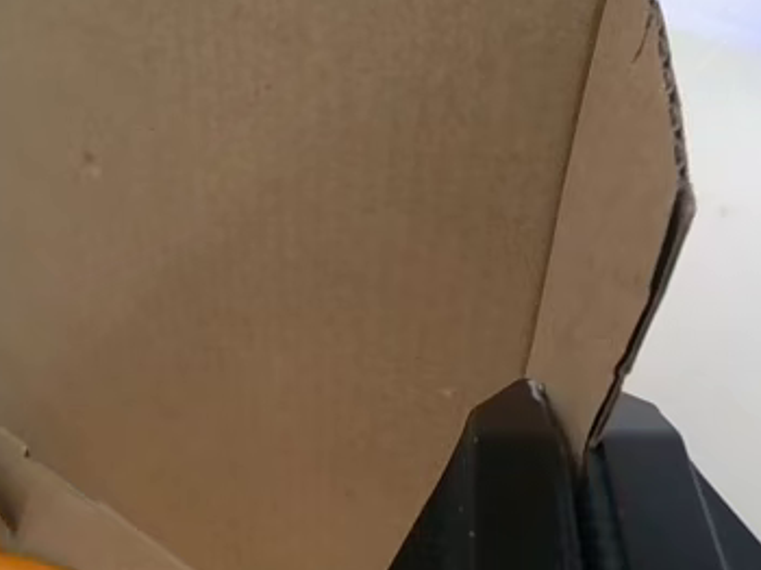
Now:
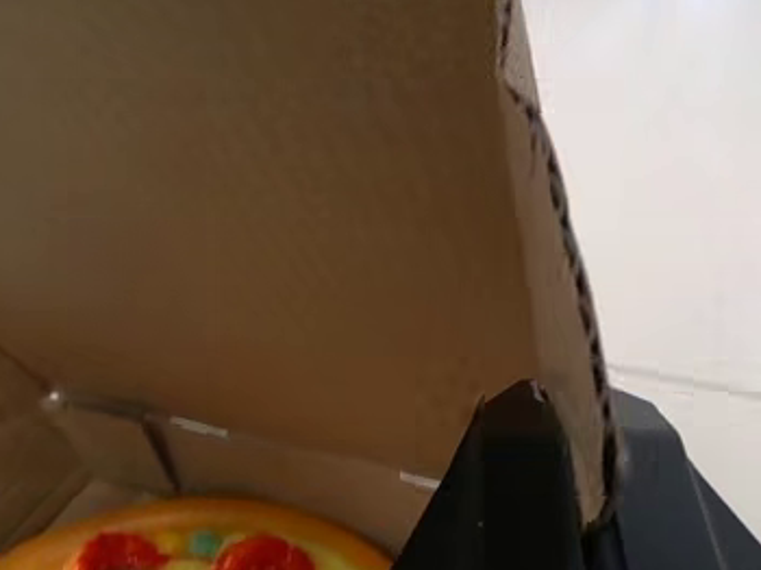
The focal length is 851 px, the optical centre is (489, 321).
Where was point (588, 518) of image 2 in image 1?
on the gripper
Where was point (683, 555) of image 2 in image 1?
on the gripper
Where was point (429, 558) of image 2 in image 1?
on the gripper
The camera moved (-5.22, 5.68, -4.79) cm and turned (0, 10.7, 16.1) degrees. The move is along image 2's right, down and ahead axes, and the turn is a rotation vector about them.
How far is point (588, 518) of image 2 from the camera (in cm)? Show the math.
In image 1: it moves with the camera, so can't triangulate
Estimated depth ≈ 7.0 cm
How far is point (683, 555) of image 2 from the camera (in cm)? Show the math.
In image 1: it moves with the camera, so can't triangulate
Estimated depth ≈ 6.6 cm
